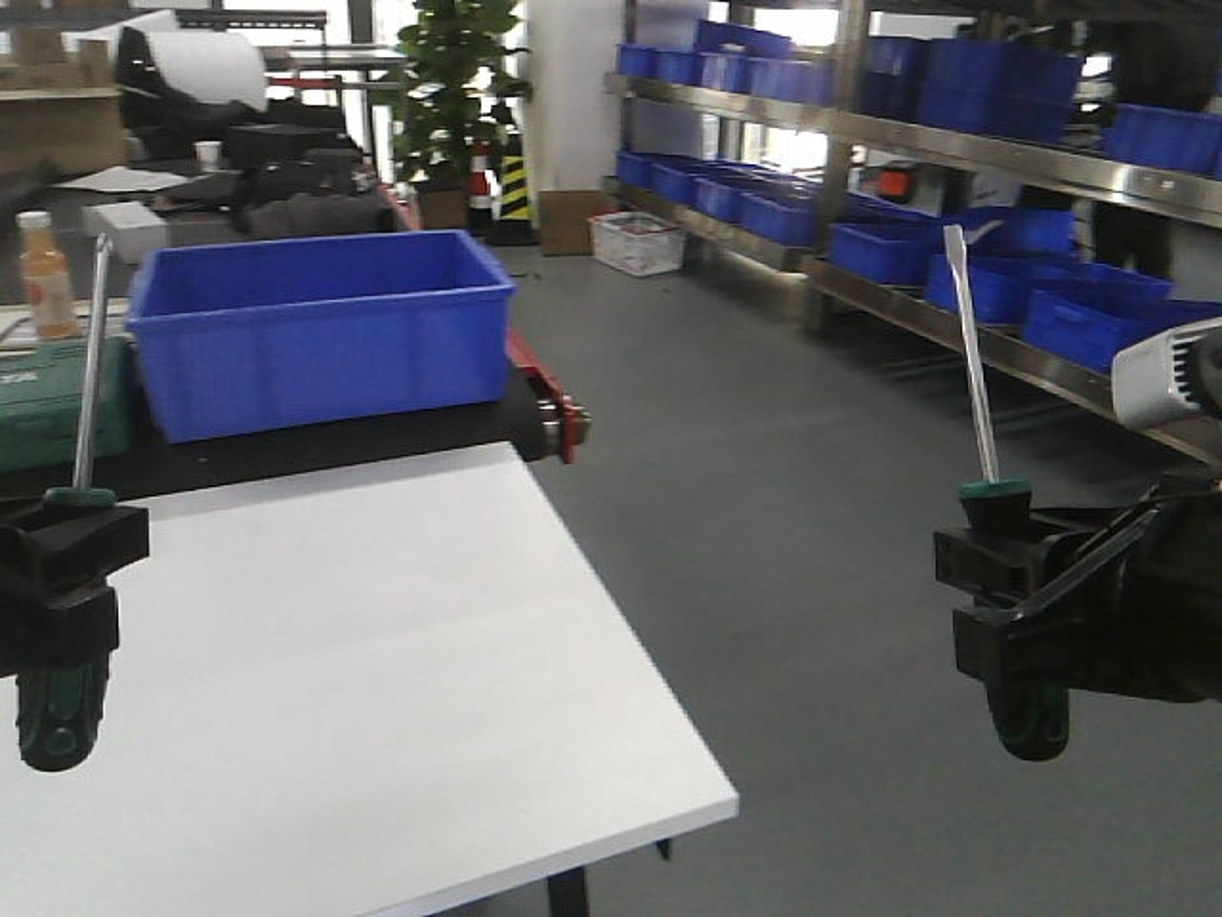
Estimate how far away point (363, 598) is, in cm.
98.9
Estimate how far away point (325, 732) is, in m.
0.810
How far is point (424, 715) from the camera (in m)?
0.828
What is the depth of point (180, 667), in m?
0.887
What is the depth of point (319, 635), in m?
0.934
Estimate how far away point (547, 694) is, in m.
0.855
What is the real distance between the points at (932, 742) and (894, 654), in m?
0.270
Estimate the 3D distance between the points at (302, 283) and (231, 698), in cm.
82.9
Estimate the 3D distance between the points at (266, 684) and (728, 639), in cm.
136.1
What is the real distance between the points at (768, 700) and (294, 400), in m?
1.162
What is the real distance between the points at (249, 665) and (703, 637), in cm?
136.8
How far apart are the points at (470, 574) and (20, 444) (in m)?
0.579
